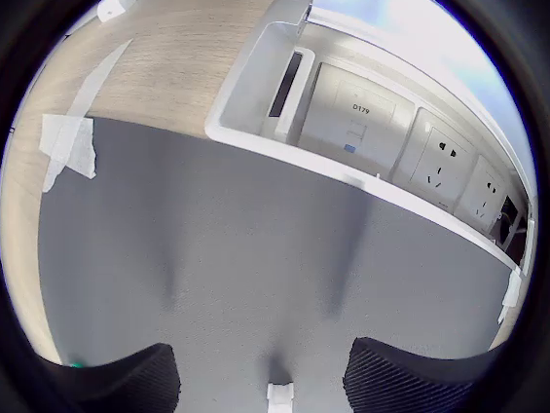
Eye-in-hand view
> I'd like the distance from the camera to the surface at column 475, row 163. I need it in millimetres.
189
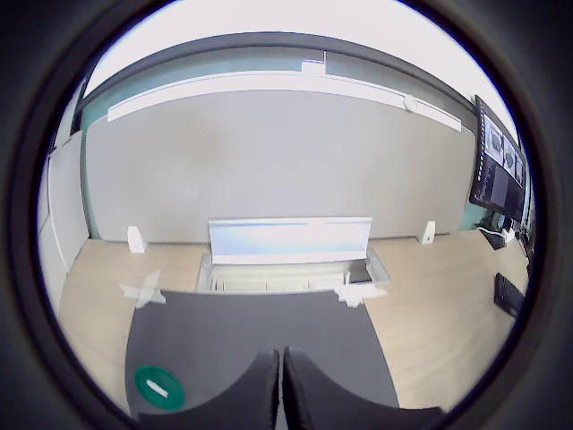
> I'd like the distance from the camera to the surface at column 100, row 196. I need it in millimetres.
387
